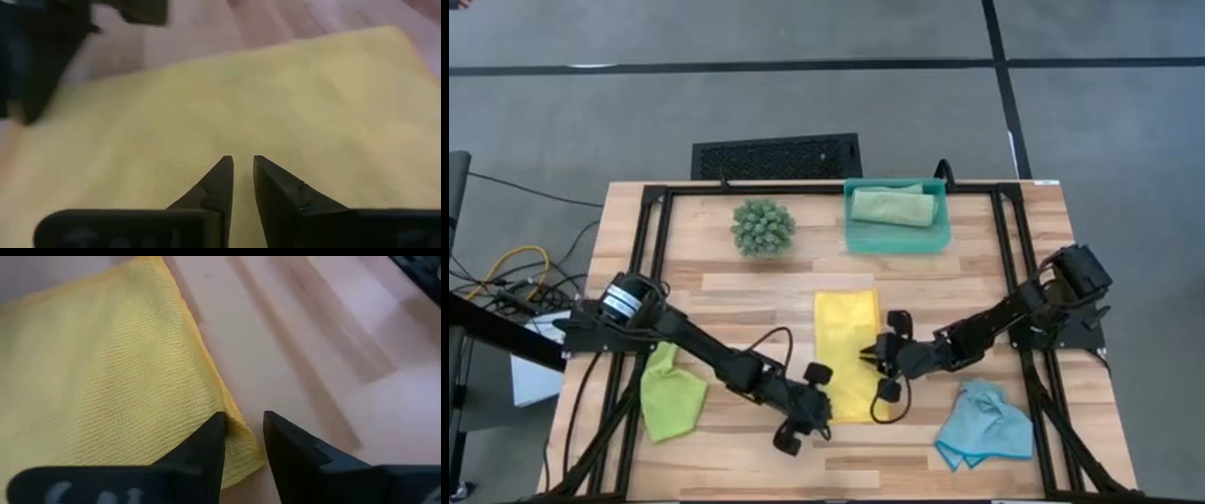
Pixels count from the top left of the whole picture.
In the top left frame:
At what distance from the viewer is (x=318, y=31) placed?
0.204 metres

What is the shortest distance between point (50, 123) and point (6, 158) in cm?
3.1

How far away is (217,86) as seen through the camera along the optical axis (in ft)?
0.554

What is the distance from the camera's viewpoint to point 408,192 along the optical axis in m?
0.119

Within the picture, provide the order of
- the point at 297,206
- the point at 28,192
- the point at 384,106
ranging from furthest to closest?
the point at 384,106 > the point at 28,192 > the point at 297,206

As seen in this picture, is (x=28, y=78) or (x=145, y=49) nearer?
(x=28, y=78)

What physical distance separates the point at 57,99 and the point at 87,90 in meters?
0.022

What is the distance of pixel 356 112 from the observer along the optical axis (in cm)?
15.1

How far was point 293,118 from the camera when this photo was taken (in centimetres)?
14.9

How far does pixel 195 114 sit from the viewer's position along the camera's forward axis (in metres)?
0.155

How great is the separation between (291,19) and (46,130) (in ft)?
0.742

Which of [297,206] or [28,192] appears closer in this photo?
[297,206]

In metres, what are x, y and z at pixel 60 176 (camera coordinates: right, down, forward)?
(-0.095, 0.031, 0.132)

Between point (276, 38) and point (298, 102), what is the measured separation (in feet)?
0.245

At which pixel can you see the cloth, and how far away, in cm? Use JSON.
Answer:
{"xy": [243, 165], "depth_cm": 13.1}

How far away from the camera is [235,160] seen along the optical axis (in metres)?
0.133

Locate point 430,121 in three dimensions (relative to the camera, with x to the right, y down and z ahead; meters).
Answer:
(0.136, -0.002, 0.144)

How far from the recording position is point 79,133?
14.9cm
